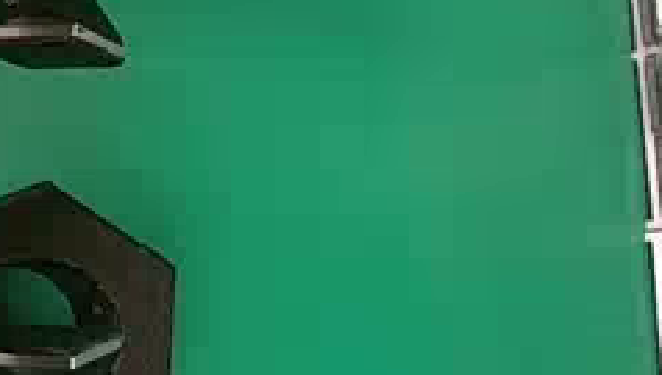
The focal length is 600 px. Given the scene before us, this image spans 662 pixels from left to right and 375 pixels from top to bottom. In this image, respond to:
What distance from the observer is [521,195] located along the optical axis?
407 mm

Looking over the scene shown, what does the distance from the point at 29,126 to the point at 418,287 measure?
0.686 feet

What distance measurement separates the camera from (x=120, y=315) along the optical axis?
0.638ft

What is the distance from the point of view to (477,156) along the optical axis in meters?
0.39

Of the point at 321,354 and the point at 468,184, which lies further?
the point at 468,184

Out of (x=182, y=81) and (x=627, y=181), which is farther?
(x=627, y=181)

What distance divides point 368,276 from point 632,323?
0.28m

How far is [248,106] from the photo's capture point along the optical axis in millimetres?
294

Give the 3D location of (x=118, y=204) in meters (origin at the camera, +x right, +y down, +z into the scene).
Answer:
(-0.086, 0.007, 0.252)

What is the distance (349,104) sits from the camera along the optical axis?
33.0 centimetres

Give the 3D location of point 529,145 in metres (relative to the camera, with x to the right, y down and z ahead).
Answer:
(0.143, -0.030, 0.422)

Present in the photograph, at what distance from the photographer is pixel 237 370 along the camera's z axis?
0.881ft

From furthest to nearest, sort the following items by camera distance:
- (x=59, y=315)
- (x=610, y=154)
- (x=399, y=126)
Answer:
(x=610, y=154), (x=399, y=126), (x=59, y=315)

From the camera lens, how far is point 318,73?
1.055 ft

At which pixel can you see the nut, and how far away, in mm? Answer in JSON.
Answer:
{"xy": [146, 318], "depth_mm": 199}

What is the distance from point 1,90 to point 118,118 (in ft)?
0.14

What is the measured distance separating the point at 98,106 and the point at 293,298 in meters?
0.12

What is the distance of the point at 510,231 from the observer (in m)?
0.40
